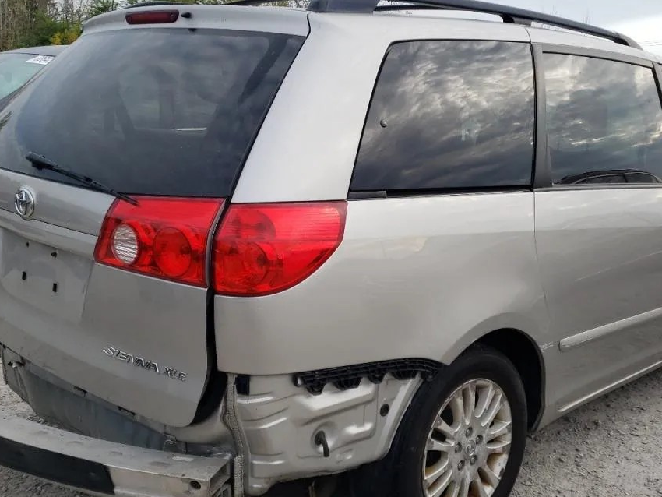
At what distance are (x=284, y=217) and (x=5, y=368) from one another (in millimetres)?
1403

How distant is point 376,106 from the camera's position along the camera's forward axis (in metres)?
2.33

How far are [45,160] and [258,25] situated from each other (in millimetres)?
811

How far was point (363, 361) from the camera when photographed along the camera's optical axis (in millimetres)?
2186

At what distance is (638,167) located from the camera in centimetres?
343

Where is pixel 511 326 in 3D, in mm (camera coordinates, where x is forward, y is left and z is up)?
(2646, -639, -274)

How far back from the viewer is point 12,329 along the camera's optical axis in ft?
8.53

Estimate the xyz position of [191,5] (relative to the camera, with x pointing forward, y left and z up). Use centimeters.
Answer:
(251, 45, 78)

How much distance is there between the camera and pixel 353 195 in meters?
2.21

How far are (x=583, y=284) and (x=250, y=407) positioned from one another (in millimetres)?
1573

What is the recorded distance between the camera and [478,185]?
2.60 meters

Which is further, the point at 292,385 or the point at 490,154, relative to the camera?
the point at 490,154

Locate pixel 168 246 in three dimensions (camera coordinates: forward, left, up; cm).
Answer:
(207, 44, 0)

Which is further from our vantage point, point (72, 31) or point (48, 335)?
point (72, 31)

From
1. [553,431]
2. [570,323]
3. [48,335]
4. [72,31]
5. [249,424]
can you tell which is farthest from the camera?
[72,31]

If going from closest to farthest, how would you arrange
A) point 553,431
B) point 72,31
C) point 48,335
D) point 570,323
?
point 48,335, point 570,323, point 553,431, point 72,31

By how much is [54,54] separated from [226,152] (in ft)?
13.3

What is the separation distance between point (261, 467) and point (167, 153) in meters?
0.94

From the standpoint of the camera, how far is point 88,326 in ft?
7.55

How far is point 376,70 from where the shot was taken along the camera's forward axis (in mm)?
2357

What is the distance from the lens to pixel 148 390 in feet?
7.17

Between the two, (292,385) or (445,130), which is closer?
(292,385)

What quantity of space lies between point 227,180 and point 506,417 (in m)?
1.45
